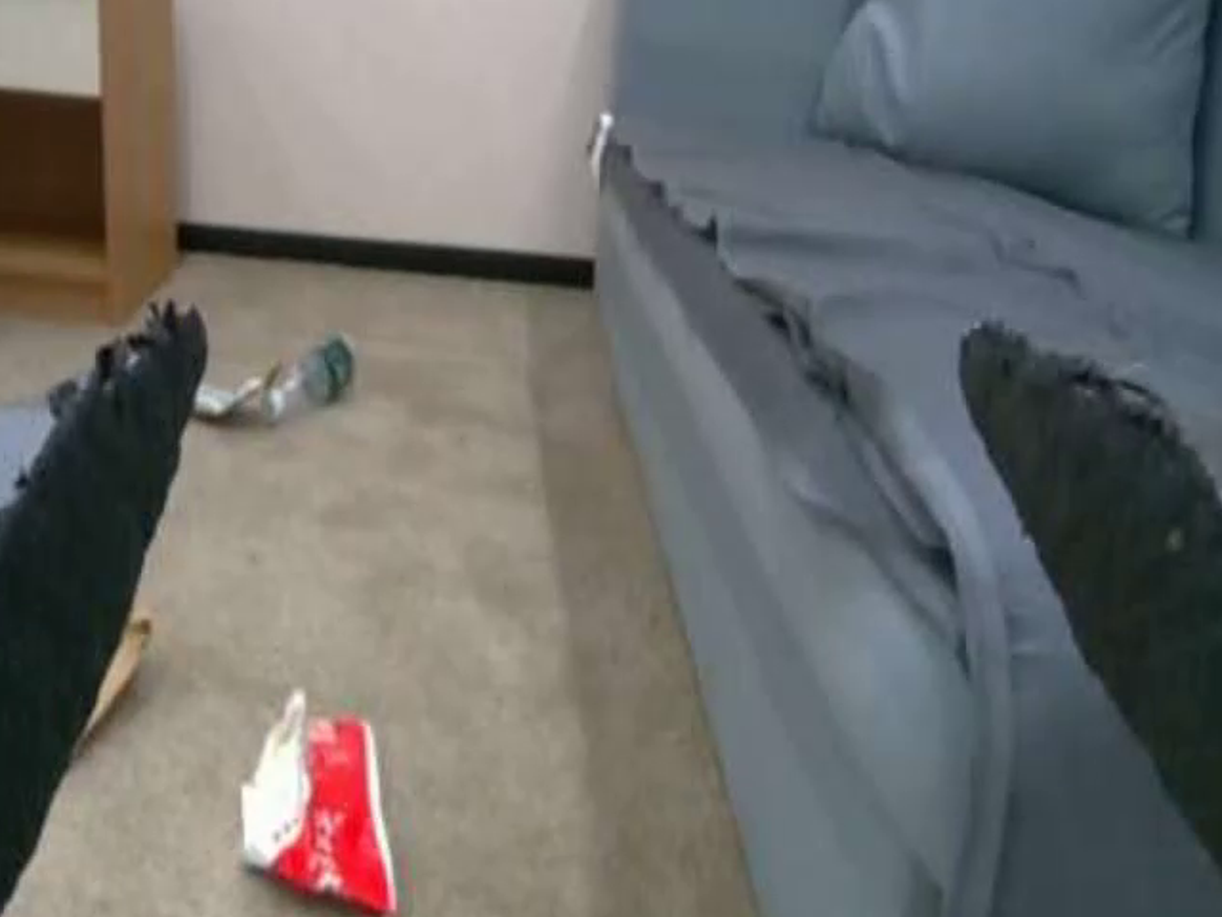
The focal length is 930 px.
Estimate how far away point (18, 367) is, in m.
1.342
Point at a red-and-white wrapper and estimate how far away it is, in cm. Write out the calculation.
Pixel: (314, 828)
Edge pixels: (241, 807), (378, 801)
Size in pixels = sqrt((378 - 241)**2 + (807 - 801)**2) = 137 px
Actual size ~ 10.5 cm
Distance from the camera = focal length * actual size / size in pixels = 930 * 10.5 / 137 = 71.3 cm
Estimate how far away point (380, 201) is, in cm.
187.5
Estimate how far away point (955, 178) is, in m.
1.235
